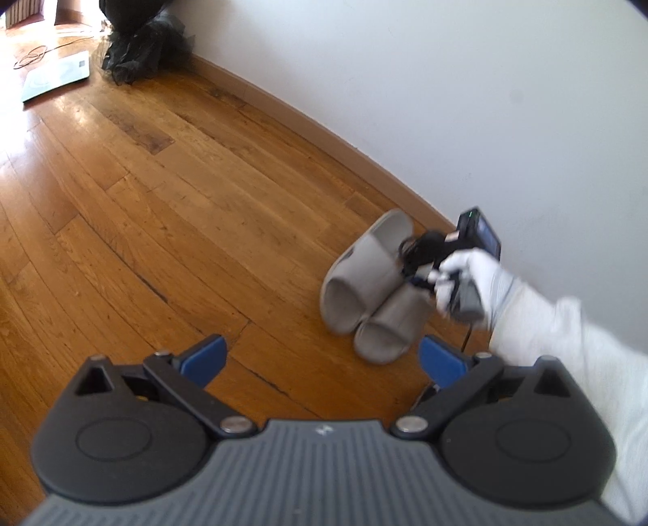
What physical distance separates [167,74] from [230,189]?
1.614 feet

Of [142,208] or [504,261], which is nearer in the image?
[142,208]

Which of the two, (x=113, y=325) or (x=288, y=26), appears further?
(x=288, y=26)

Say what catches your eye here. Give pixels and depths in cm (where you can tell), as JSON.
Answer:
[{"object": "flat white board", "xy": [57, 77]}, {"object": "cable", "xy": [33, 55]}, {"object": "black bag", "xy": [142, 41], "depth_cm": 52.8}, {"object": "white wall", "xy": [446, 101], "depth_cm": 48.5}]

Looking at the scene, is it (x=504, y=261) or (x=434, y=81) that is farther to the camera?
(x=504, y=261)

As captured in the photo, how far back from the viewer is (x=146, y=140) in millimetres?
509

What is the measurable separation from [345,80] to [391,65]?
0.108 metres

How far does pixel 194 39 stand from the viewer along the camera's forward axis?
1.946ft

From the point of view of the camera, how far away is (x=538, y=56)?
12.79 inches

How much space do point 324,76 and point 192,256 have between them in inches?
18.27

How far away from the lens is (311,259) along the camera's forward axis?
532 mm

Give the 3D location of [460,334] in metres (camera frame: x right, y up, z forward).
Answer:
(0.285, -0.138, 0.594)

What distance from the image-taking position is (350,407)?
0.434 m

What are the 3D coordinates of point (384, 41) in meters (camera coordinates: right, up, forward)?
(0.109, 0.438, 0.451)

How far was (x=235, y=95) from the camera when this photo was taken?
671mm

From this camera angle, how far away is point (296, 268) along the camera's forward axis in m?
0.512

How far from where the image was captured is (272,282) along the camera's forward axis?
483 mm

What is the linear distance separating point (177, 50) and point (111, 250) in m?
0.643
